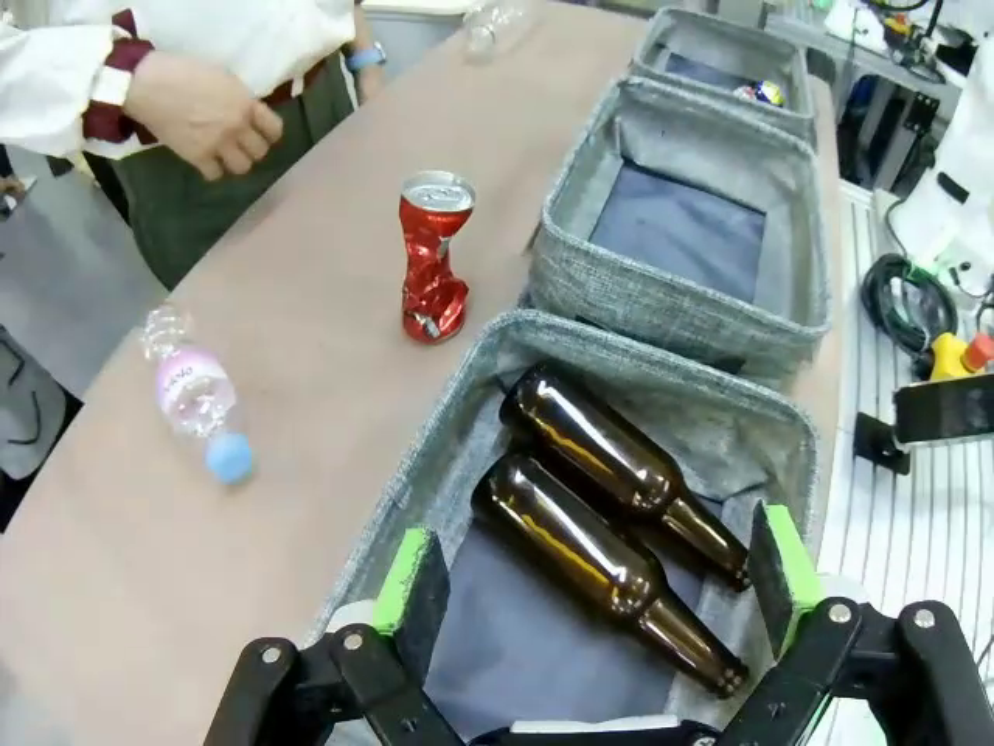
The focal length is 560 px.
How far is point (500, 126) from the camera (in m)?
0.615
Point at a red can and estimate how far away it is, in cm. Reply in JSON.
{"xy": [434, 258], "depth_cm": 38.3}
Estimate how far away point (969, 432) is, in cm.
41.0
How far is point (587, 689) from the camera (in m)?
0.295
